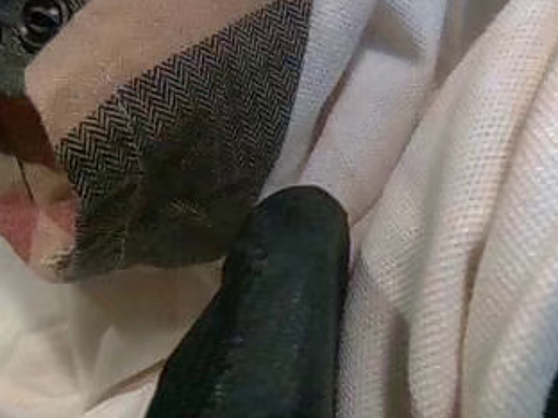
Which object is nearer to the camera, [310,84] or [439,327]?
[439,327]

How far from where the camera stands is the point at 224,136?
0.308 feet

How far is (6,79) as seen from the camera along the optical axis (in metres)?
0.11

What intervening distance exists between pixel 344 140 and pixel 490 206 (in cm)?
4.3

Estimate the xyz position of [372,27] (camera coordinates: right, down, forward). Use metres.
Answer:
(0.014, -0.027, 0.105)

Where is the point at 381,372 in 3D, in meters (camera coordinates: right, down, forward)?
(0.010, 0.017, 0.074)

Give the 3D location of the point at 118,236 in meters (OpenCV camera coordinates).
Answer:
(-0.021, 0.004, 0.100)

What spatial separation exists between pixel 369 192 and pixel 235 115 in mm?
26

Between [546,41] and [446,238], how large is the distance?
0.02 meters

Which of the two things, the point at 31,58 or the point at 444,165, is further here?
the point at 31,58

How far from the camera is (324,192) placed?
9.6 cm

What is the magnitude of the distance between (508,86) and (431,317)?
0.082 ft

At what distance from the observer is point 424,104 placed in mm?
111

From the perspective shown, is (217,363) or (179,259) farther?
(179,259)

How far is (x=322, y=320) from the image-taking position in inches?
2.61

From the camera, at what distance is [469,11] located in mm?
118

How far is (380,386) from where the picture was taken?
0.243 ft

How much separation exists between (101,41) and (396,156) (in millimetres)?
45

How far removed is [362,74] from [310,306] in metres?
0.05

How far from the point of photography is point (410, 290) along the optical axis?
0.07m

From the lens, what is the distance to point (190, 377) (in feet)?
0.21
